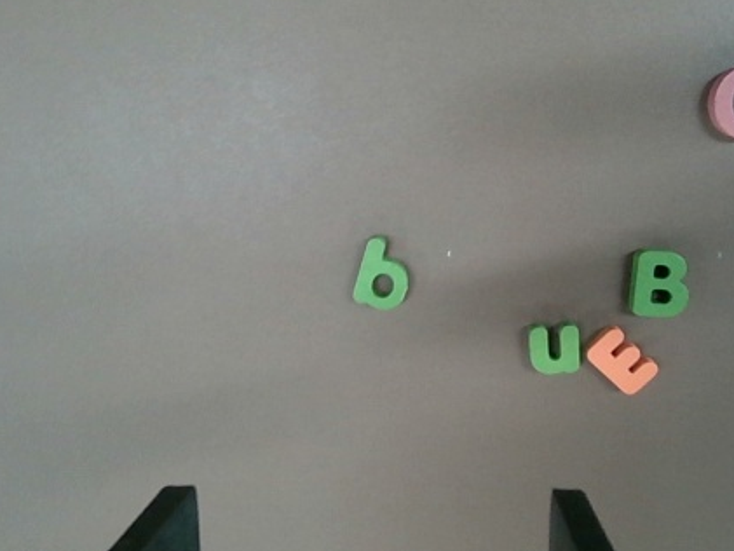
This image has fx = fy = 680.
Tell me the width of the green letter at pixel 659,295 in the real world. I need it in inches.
0.9 in
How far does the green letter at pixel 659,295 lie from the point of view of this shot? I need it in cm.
32.3 cm
